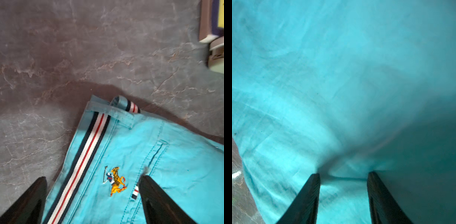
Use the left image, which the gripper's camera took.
With respect to the fingers, the teal pants at (167, 164) is located on the right.
Moving straight along its axis, the tool tip reaches the level of the teal pants at (167, 164) after 4.9 cm.
